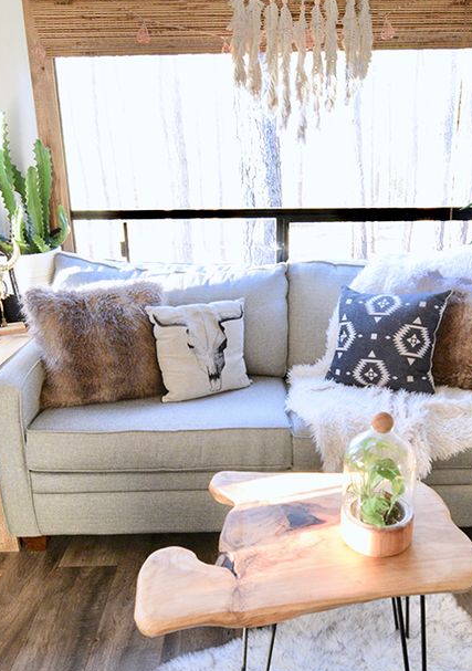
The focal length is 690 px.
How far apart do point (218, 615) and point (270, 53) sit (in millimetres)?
2213

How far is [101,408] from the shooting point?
8.16 feet

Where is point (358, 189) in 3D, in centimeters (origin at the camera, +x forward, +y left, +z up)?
(325, -57, 67)

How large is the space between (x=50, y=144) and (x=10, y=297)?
72 centimetres

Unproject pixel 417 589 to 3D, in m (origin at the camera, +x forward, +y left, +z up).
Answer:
(1.40, -0.38, -0.54)

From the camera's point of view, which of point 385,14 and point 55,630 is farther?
point 385,14

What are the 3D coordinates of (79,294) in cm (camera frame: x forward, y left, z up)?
(260, 58, 14)

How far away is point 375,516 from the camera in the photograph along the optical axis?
150cm

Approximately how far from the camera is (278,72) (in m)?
2.82

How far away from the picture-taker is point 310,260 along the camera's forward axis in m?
2.99

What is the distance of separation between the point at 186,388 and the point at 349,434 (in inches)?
25.4

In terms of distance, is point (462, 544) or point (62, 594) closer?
point (462, 544)

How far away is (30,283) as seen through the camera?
2.96m

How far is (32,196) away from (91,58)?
68 centimetres

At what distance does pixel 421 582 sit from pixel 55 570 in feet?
4.73

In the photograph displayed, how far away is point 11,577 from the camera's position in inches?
92.9

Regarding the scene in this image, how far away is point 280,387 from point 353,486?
1.12 metres

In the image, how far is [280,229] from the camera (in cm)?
331

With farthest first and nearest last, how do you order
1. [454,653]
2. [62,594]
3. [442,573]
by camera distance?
[62,594], [454,653], [442,573]

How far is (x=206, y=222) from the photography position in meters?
3.32

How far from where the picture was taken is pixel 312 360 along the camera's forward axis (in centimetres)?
284

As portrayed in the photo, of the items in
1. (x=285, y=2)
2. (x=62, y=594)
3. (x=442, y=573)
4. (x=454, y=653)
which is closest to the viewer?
(x=442, y=573)

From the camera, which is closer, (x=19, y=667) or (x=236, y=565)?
(x=236, y=565)
